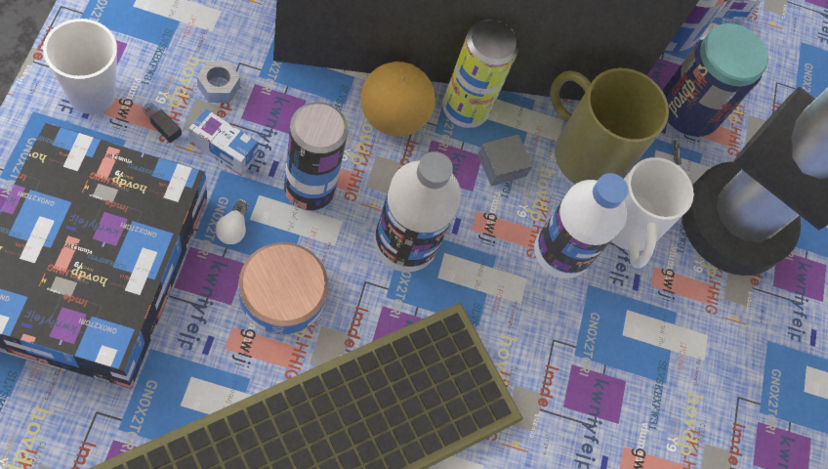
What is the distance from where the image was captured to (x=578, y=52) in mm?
1035

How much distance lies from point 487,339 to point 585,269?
0.128 meters

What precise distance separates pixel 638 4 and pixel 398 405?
0.449 metres

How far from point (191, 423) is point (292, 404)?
0.302ft

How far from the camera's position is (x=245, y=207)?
984mm

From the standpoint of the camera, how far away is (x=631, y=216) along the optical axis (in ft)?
3.282

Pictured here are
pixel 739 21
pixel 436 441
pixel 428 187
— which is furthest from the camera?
pixel 739 21

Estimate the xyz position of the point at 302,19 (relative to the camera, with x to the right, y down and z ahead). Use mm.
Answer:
(-114, -219, 1004)

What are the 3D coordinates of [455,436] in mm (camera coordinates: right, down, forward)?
(39, 189, 928)

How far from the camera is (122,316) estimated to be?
87.7 centimetres

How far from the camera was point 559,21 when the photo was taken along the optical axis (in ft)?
3.242

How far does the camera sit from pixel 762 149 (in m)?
0.918

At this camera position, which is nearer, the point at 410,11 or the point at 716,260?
the point at 410,11

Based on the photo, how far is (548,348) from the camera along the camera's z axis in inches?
39.24

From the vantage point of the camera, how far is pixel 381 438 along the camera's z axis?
0.916 metres

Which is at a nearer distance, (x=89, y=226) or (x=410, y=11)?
(x=89, y=226)

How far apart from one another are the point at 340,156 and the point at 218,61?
20.9cm
